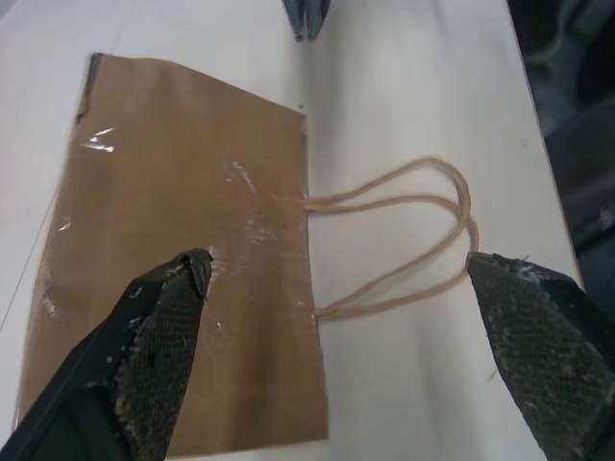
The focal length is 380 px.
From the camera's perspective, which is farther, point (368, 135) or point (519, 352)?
point (368, 135)

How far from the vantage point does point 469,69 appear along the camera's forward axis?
257 mm

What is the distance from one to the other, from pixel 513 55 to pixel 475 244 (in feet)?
0.470

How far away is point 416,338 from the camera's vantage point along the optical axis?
0.634ft

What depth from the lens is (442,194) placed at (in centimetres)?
22.3

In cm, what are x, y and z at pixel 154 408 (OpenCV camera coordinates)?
(-2.6, 3.0, 6.7)

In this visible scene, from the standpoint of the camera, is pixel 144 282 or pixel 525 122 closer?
pixel 144 282

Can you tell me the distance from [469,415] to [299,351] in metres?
0.086

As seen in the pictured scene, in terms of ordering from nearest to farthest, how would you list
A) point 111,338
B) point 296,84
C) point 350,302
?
1. point 111,338
2. point 350,302
3. point 296,84

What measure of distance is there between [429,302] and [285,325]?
0.254ft

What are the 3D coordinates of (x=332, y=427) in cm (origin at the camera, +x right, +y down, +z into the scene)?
(1.3, 9.3, 18.4)

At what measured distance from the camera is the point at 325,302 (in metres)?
0.214

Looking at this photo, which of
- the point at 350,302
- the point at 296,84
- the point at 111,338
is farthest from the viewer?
the point at 296,84

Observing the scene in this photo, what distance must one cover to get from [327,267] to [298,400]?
7.3 centimetres

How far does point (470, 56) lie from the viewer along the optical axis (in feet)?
0.857

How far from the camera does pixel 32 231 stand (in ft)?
1.037

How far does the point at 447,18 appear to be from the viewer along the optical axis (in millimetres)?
280

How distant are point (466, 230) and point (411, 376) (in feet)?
0.276

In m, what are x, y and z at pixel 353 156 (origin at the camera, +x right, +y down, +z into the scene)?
(0.032, -0.053, 0.251)

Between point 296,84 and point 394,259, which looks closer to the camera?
point 394,259

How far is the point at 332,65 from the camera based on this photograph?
292 mm

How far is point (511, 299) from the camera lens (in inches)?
3.18

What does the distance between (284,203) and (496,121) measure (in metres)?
0.141
